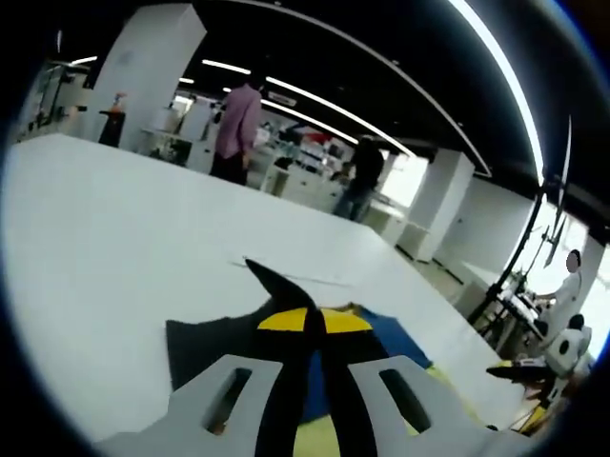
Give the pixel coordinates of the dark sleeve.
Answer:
(262, 278)

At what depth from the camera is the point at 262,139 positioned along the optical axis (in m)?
5.68

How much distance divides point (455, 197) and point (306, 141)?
14.544 ft

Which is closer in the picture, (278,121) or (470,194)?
(470,194)

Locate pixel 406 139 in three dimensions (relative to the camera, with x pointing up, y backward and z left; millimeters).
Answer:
(2305, -4777, -2530)

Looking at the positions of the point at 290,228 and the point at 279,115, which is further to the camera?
the point at 279,115

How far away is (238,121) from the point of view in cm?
137.6

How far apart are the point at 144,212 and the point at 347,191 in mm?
2260

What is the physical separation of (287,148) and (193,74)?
375.0cm

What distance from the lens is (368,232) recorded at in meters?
1.06

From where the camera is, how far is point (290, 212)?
0.82m

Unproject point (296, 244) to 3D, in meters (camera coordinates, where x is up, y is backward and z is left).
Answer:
(-0.058, -0.576, 0.048)

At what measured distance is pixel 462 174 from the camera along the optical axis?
3.59 meters

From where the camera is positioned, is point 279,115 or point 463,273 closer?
point 463,273

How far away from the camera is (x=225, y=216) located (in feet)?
1.76

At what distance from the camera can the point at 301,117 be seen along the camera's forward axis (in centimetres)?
564.5

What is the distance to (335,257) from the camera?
59.8 cm

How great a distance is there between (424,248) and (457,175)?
183.7 centimetres
